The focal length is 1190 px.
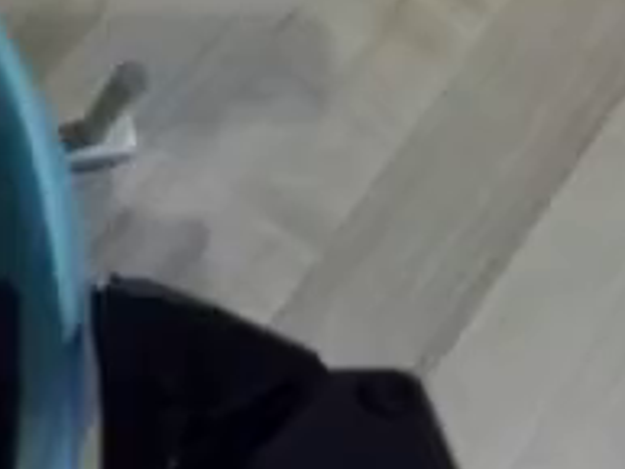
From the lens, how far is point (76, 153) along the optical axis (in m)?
0.312

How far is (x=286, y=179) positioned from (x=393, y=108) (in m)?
0.039

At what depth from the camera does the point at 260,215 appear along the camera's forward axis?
33.9cm

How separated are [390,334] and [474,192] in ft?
0.163

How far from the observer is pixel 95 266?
318 millimetres

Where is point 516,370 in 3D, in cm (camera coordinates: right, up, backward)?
(5.6, -3.9, -35.9)

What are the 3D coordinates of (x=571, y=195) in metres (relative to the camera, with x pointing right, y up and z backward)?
(0.073, 0.012, -0.372)

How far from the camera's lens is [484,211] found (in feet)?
1.188

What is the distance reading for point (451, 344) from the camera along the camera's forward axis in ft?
1.158

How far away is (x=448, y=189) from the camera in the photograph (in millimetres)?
359

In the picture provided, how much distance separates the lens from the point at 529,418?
358 millimetres

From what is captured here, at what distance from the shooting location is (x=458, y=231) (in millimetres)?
358

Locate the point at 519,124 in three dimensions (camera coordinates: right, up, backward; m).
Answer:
(0.058, 0.033, -0.370)

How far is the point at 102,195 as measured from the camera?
324 millimetres
